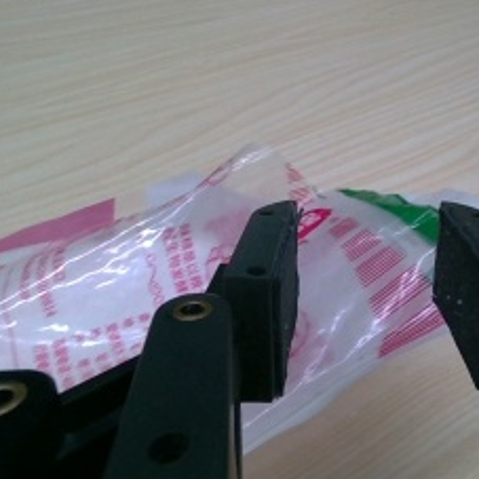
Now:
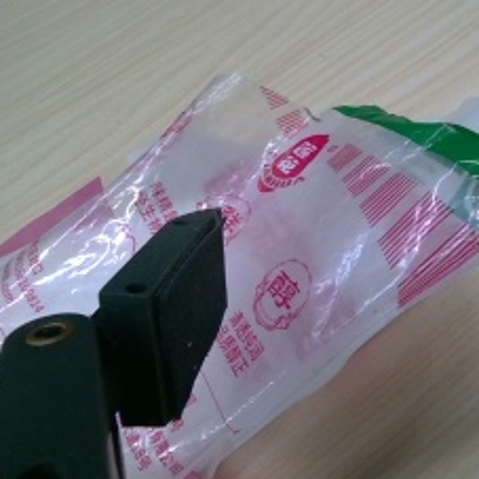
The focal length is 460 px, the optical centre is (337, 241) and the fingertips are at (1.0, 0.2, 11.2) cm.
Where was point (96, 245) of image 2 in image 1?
[118, 266]
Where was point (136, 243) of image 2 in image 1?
[156, 272]
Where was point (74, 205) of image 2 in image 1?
[88, 220]
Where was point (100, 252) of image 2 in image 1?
[121, 273]
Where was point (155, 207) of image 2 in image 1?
[178, 245]
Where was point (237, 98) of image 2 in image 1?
[265, 167]
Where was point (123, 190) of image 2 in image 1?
[155, 223]
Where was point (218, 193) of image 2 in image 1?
[232, 242]
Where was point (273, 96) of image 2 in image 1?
[293, 172]
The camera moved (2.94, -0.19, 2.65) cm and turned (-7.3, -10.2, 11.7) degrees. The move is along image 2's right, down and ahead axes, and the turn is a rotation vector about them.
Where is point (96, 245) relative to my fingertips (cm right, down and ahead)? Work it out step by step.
In image 1: (118, 266)
Lens distortion: small
Corrected for the turn = (118, 266) rotated by (7.3, 10.2, -11.7) degrees = (215, 241)
Disparity in x = 215 - 96 = 119 px
Pixels from centre = 215 - 337 = -122 px
Depth = (focal length * move right - pixels from centre * move ahead) / disparity = (460 * 2.94 - (-122) * 2.65) / 119 = (1352.4 - (-323.3)) / 119 = 1675.7 / 119 = 14.1 cm
Right of the camera = (x - centre x) * depth / focal length = (96 - 337) * 14.1 / 460 = -7.4 cm
Down from the camera = (y - centre y) * depth / focal length = (245 - 241) * 14.1 / 460 = 0.1 cm
Offset = (right, down, depth) - fingertips = (-7.4, 0.1, 14.1) - (1.0, 0.2, 11.2) = (-8.4, -0.1, 2.9) cm
Between the fingers? no
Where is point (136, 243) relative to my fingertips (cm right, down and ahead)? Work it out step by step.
In image 1: (156, 272)
Lens distortion: small
Corrected for the turn = (156, 272) rotated by (7.3, 10.2, -11.7) degrees = (249, 240)
Disparity in x = 249 - 136 = 113 px
Pixels from centre = 249 - 337 = -88 px
Depth = (focal length * move right - pixels from centre * move ahead) / disparity = (460 * 2.94 - (-88) * 2.65) / 113 = (1352.4 - (-233.2)) / 113 = 1585.6 / 113 = 14.0 cm
Right of the camera = (x - centre x) * depth / focal length = (136 - 337) * 14.0 / 460 = -6.1 cm
Down from the camera = (y - centre y) * depth / focal length = (243 - 241) * 14.0 / 460 = 0.1 cm
Offset = (right, down, depth) - fingertips = (-6.1, 0.1, 14.0) - (1.0, 0.2, 11.2) = (-7.1, -0.1, 2.8) cm
Between the fingers? no
